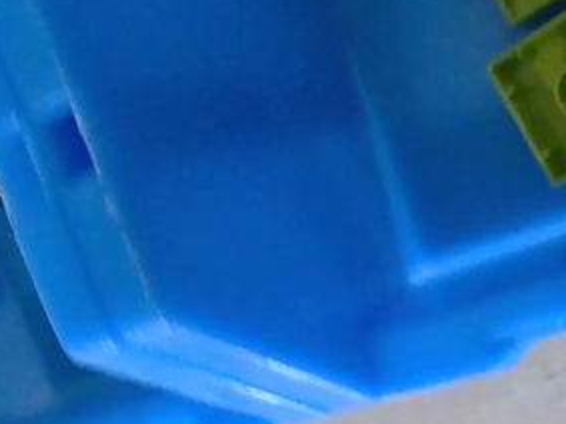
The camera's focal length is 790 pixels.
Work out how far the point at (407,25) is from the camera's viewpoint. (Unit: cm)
20.9cm
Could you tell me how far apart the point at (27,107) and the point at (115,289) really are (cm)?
3.1cm
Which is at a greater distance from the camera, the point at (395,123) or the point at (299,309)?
the point at (395,123)
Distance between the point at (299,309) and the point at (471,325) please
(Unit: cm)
3.5cm
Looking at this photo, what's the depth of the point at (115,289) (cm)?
12.4cm
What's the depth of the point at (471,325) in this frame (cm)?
15.7cm
